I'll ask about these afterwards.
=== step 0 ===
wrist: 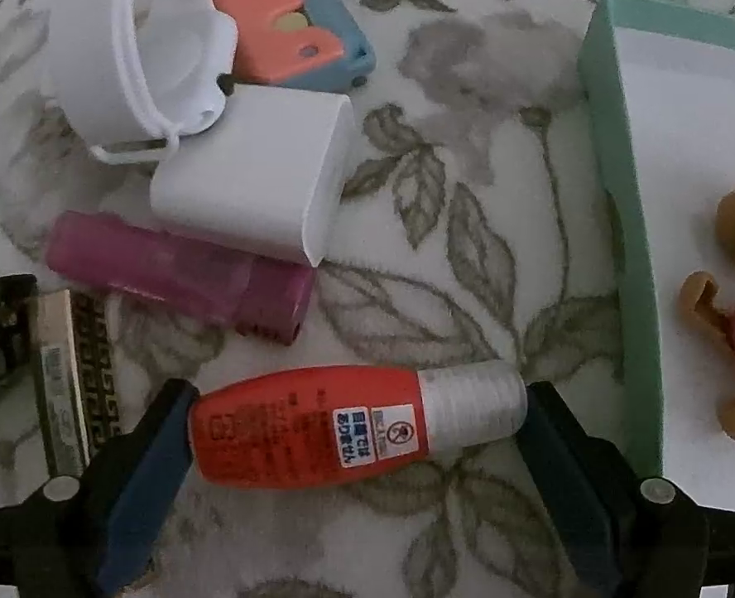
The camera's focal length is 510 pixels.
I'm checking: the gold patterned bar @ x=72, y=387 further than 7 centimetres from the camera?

yes

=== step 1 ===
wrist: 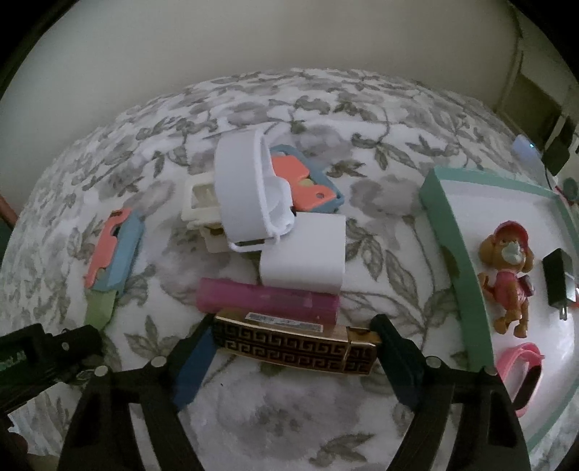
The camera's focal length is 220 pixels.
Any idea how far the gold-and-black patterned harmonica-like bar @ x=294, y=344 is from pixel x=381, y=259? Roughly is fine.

8 centimetres

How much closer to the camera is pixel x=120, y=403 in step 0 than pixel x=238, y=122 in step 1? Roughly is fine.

8 centimetres

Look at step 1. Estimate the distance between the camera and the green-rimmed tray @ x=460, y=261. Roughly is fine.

11 centimetres

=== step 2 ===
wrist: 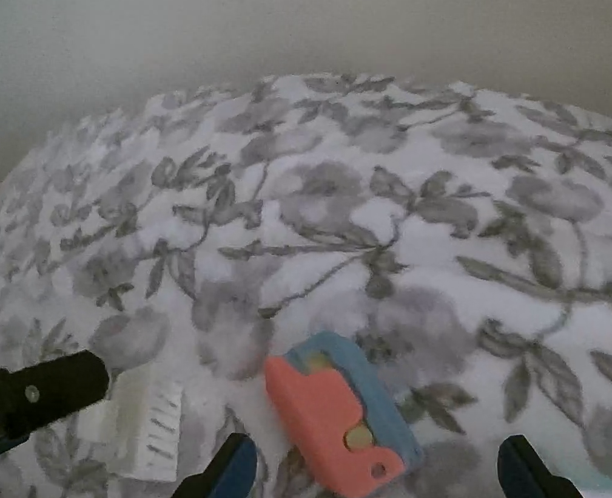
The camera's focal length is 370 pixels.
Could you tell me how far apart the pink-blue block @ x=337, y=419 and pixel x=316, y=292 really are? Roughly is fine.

7 centimetres

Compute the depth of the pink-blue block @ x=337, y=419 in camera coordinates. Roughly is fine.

13 centimetres

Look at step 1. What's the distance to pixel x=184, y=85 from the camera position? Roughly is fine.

33 centimetres

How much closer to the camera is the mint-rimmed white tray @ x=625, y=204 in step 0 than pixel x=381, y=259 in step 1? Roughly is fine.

2 centimetres

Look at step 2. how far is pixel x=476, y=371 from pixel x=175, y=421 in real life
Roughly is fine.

15 centimetres

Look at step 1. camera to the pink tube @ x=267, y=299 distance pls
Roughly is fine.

12 centimetres

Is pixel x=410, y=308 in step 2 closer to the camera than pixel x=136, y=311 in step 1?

no

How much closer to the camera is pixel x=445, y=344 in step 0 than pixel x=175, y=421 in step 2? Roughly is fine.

4 centimetres

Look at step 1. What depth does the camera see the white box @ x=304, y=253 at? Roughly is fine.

11 centimetres

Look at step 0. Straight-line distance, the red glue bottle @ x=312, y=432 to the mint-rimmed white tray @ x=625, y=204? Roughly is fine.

9 centimetres

